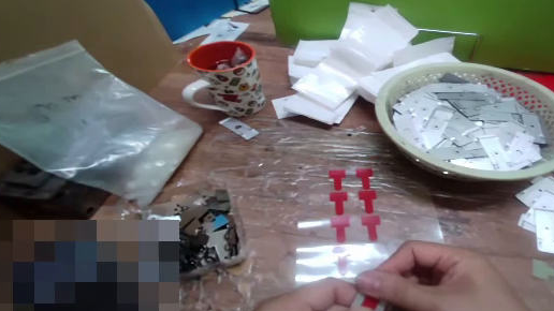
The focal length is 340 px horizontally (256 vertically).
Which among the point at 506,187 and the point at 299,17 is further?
the point at 299,17

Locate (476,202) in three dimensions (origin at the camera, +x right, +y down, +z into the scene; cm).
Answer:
(23.2, 7.7, 36.7)

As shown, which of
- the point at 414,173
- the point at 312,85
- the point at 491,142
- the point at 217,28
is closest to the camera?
the point at 491,142

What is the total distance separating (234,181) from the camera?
0.442m

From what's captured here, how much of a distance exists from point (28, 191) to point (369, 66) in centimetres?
43.2

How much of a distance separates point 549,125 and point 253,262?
39.5 centimetres

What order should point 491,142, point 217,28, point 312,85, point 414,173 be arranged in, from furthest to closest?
point 217,28
point 312,85
point 414,173
point 491,142

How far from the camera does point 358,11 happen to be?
47.3 centimetres

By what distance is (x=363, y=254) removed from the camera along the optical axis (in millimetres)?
357

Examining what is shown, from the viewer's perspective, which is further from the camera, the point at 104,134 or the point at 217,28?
the point at 217,28

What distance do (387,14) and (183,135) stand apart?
1.233ft

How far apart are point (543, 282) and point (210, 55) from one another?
19.85 inches

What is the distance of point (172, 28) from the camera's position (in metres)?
0.648

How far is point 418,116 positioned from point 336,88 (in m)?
0.143

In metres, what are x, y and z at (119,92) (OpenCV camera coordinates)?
(-0.185, -0.103, 0.456)

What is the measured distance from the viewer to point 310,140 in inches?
18.43

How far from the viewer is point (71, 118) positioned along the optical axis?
0.416 m

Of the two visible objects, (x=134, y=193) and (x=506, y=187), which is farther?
(x=134, y=193)

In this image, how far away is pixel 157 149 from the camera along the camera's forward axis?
0.458 m

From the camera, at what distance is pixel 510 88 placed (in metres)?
0.391

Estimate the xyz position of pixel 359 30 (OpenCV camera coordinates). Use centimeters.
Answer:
(12.2, -25.1, 47.5)

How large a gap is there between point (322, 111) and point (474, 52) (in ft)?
0.964

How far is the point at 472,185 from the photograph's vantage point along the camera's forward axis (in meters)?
0.380
